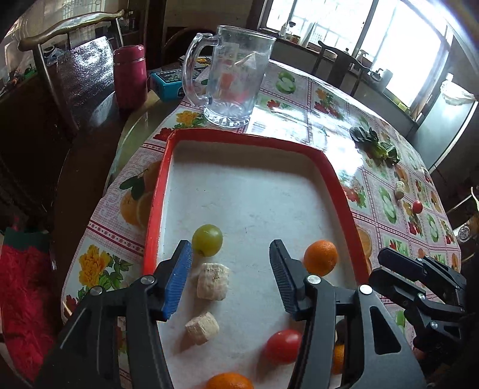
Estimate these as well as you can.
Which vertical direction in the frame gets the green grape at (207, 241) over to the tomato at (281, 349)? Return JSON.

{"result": "down"}

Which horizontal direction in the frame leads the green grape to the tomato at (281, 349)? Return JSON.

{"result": "right"}

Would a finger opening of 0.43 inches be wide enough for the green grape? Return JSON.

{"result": false}

